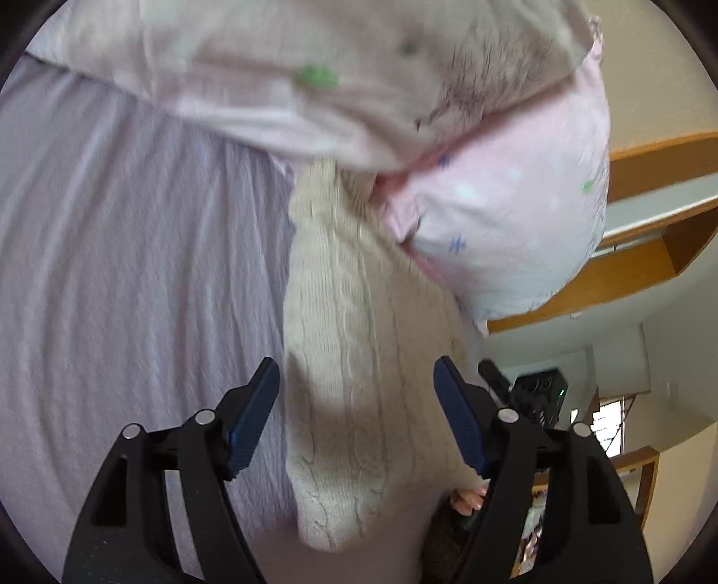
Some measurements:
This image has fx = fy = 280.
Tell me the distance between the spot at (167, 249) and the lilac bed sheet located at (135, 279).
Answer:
2.2 centimeters
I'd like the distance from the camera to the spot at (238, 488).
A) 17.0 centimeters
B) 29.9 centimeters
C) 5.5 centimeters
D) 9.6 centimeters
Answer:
D
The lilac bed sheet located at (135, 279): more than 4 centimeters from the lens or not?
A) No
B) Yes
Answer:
B
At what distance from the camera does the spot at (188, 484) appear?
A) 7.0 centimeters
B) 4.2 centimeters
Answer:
B
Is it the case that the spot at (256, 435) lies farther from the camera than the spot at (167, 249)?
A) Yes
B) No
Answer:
B
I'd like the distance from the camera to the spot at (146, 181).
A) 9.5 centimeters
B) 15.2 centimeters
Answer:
A
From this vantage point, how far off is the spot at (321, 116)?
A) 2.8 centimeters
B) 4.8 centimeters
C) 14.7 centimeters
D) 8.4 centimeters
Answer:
C
